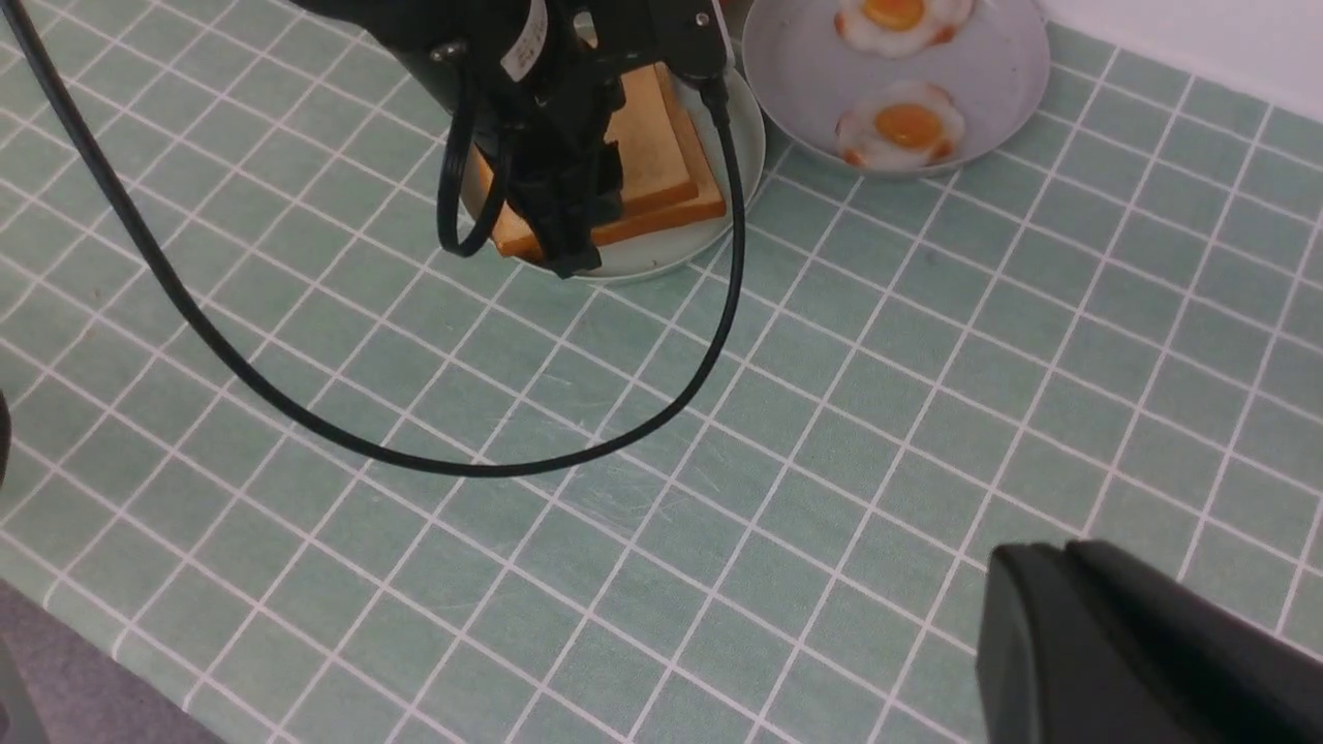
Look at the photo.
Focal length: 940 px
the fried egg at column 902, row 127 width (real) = 81mm
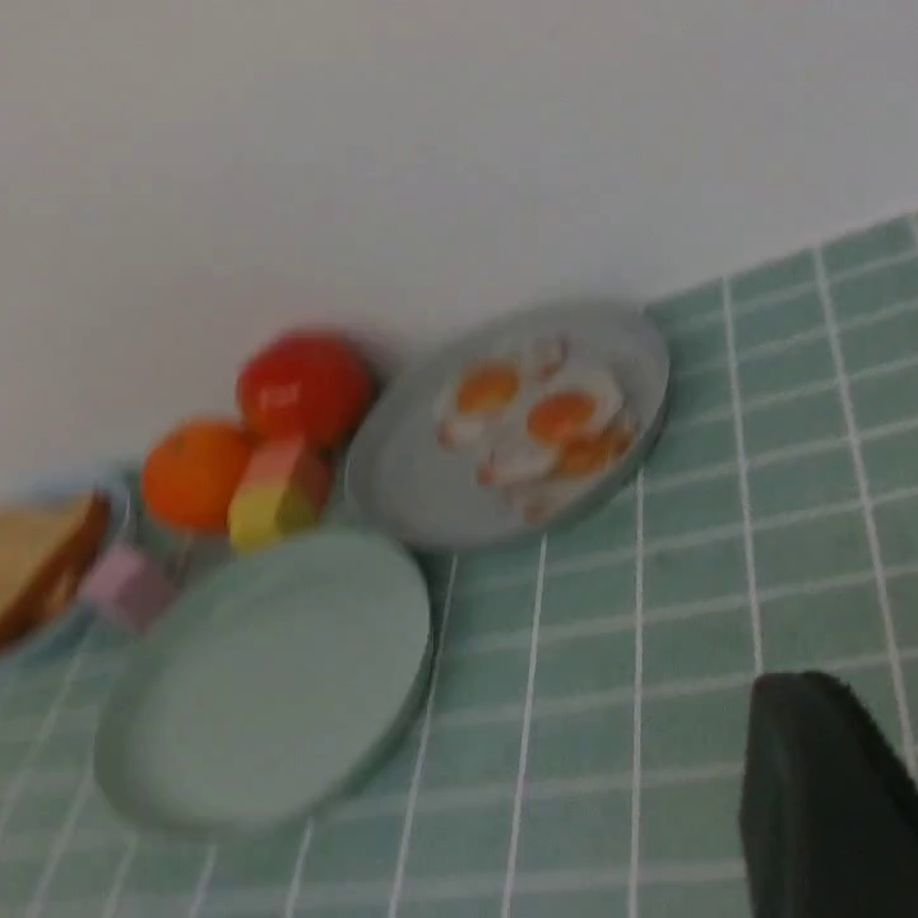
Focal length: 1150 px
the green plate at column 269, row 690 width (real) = 183mm
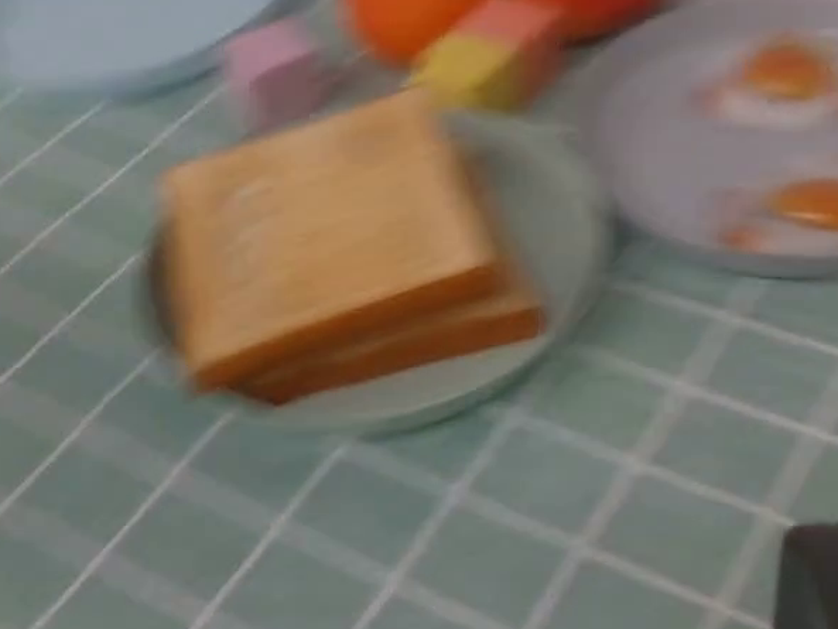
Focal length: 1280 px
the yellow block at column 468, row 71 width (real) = 46mm
